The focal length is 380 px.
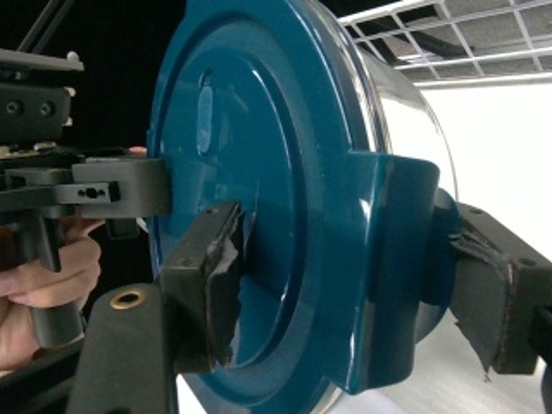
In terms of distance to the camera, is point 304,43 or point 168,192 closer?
point 304,43

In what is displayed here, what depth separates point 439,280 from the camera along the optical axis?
3.18 inches

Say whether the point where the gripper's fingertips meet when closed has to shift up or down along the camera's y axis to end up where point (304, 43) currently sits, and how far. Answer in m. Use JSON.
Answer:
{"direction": "up", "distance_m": 0.044}

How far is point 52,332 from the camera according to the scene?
23.6 cm

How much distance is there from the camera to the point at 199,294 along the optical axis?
7.0 centimetres

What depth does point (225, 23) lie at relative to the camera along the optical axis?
0.381 feet

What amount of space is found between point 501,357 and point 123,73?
1186 mm

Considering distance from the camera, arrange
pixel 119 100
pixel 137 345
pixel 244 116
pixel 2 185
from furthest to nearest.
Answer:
pixel 119 100
pixel 2 185
pixel 244 116
pixel 137 345

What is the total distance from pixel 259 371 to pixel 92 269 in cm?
17.2

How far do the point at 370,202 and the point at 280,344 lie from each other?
4.8 centimetres

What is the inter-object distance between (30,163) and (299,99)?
18.0 cm

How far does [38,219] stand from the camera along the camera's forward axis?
17.8 cm

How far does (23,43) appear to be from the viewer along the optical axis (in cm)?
93.2

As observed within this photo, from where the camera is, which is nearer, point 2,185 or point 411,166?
point 411,166

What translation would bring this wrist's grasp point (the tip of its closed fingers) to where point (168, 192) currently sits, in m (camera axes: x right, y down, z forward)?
(-0.068, -0.015, 0.069)

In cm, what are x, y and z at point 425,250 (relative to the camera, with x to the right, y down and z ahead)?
(2.9, 0.9, 7.1)

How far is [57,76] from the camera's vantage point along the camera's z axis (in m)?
0.24

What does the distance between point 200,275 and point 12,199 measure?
5.05 inches

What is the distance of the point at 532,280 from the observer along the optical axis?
6.1 centimetres

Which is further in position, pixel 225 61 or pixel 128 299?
pixel 225 61

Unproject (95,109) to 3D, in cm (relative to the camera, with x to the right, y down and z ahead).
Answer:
(-48.4, -26.3, 105.1)

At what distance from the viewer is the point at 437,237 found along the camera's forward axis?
0.08 meters

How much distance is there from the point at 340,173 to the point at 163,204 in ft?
0.41

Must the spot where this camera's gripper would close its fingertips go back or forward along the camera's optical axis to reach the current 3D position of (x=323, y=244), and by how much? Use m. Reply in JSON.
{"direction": "back", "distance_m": 0.035}

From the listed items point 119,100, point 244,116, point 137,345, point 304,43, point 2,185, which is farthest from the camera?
point 119,100

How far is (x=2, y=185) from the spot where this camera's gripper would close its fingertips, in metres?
0.15

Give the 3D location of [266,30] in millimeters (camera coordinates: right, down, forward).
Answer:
(-2, -45, 95)
